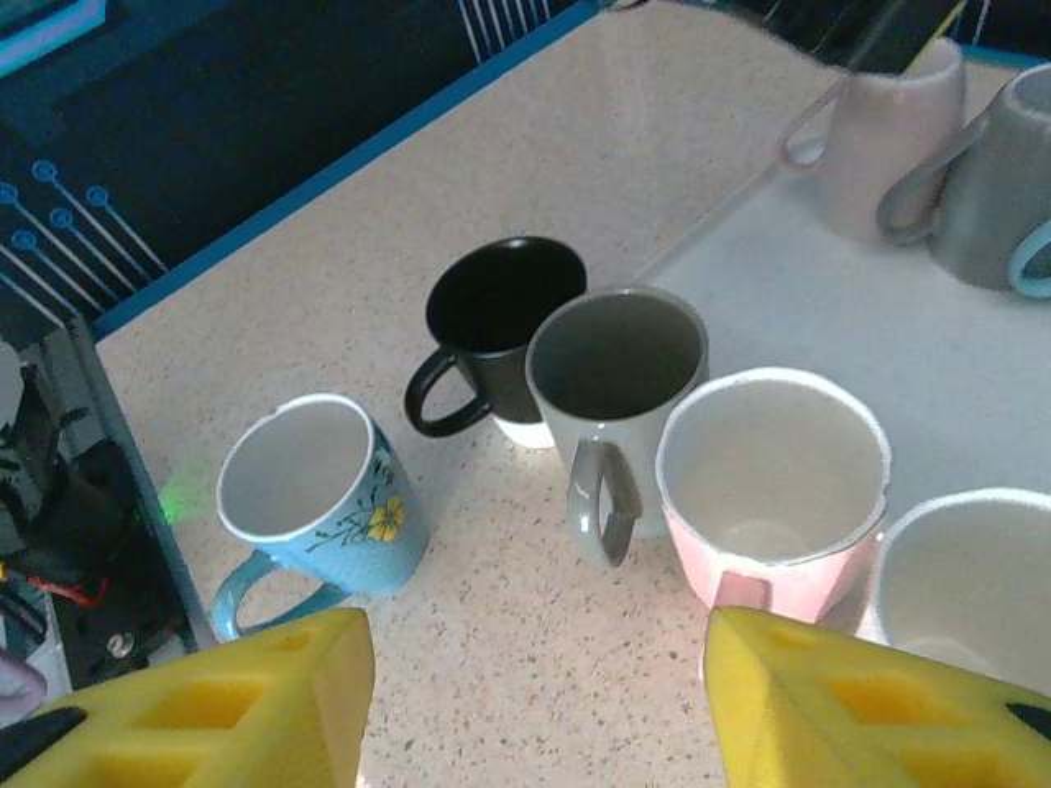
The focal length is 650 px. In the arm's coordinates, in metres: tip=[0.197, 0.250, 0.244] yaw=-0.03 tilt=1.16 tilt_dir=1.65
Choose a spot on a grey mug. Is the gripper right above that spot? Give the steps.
Grey mug: pixel (987, 230)
Where the gripper would land: below the image
Offset right in the image ≈ 0.218 m
Offset up in the image ≈ 0.268 m
Image right, in the arm's axes = (cos(yaw), sin(yaw)) = (cos(-0.03), sin(-0.03)) = (1.000, -0.030)
Image up, in the arm's axes = (-sin(yaw), cos(yaw)) = (0.030, 1.000)
Move = offset right × image right + offset up × image up = 0.218 × (1.000, -0.030) + 0.268 × (0.030, 1.000) = (0.226, 0.261) m
Goal = tip + move = (0.197, 0.250) + (0.226, 0.261) = (0.423, 0.511) m
Distance to move = √(0.226² + 0.261²) = 0.345 m
Lined up (within 0.02 m)? 0.345 ≥ 0.02, so no
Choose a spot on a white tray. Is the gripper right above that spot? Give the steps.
White tray: pixel (946, 357)
Where the gripper would land: below the image
Offset right in the image ≈ 0.186 m
Offset up in the image ≈ 0.217 m
Image right, in the arm's axes = (cos(yaw), sin(yaw)) = (cos(-0.03), sin(-0.03)) = (1.000, -0.030)
Image up, in the arm's axes = (-sin(yaw), cos(yaw)) = (0.030, 1.000)
Move = offset right × image right + offset up × image up = 0.186 × (1.000, -0.030) + 0.217 × (0.030, 1.000) = (0.193, 0.211) m
Goal = tip + move = (0.197, 0.250) + (0.193, 0.211) = (0.390, 0.461) m
Distance to move = √(0.193² + 0.211²) = 0.286 m
Lined up (within 0.02 m)? 0.286 ≥ 0.02, so no
